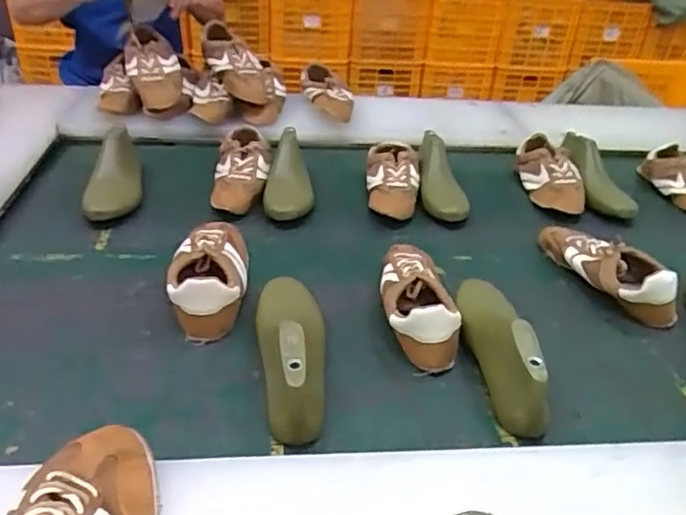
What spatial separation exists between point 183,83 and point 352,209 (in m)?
0.480

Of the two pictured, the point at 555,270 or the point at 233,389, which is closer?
the point at 233,389

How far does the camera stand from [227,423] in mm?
694

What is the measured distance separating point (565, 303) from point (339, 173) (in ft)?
1.755

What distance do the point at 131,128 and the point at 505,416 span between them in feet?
3.031

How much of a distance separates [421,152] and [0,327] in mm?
797

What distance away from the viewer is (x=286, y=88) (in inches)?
52.78

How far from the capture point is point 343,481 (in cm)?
57.8

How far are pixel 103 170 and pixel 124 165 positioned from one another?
50 millimetres

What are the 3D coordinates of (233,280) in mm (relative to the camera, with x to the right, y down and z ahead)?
(-148, 32, 820)

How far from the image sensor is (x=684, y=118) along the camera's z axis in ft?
5.274

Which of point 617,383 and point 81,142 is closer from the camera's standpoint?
point 617,383

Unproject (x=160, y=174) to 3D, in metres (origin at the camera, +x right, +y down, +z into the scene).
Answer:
(-0.346, -0.158, 1.147)

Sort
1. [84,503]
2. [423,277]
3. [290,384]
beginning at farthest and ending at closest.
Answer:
[423,277] → [290,384] → [84,503]

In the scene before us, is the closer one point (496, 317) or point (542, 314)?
point (496, 317)

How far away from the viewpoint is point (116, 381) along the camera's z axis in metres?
0.701

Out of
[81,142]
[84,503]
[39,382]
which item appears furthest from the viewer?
[81,142]

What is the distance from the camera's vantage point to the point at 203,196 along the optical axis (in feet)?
3.613

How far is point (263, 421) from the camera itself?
0.703 meters

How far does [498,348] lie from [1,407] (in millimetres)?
579

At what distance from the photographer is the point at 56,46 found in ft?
8.487

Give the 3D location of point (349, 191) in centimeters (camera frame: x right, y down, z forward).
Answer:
(1.2, -12.6, 115.8)

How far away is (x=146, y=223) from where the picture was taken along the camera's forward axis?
1.009 meters
